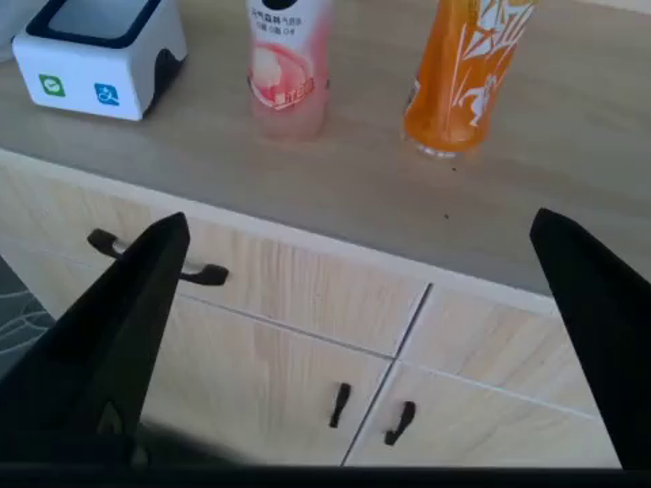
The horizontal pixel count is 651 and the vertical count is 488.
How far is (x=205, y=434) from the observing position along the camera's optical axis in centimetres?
103.8

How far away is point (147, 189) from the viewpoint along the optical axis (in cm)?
33.5

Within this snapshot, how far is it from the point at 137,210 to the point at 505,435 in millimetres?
514

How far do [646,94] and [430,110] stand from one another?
280 mm

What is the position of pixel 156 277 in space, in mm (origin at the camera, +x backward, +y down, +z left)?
(-97, 7, 37)

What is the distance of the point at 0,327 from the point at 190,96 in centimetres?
122.8

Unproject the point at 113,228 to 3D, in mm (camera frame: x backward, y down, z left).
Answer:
(-393, -14, 187)

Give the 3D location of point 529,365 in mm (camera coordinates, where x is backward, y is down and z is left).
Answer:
(-409, 113, -189)

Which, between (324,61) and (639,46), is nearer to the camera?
(324,61)

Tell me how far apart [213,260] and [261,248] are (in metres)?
0.059

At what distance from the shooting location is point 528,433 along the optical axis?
0.544m

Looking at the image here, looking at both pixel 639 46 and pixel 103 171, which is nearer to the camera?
pixel 103 171

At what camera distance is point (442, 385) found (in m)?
0.481

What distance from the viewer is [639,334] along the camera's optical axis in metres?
0.083

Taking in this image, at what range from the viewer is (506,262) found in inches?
12.81

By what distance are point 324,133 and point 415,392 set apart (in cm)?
31.1

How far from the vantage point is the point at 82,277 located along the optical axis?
1.672 ft

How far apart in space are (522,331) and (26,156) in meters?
0.421

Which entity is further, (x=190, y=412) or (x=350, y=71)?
(x=190, y=412)

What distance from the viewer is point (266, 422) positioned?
794mm

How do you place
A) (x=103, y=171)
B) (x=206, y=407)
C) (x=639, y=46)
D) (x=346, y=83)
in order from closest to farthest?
1. (x=103, y=171)
2. (x=346, y=83)
3. (x=639, y=46)
4. (x=206, y=407)

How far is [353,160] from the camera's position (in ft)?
1.212

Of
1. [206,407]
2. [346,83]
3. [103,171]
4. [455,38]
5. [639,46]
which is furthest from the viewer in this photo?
[206,407]
